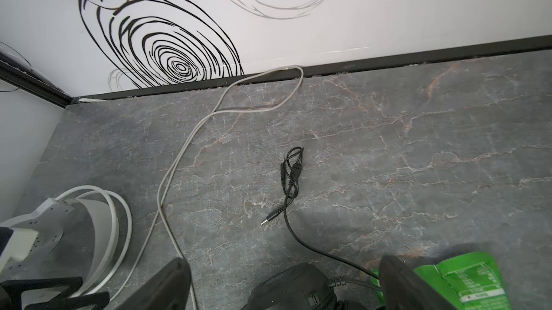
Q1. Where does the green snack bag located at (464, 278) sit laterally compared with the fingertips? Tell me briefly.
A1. Just about 0.191 m to the right.

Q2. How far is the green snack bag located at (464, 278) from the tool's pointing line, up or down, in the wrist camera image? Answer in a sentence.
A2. I'd say 0.119 m down.

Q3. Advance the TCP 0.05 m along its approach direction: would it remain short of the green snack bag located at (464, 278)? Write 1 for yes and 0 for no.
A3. 1

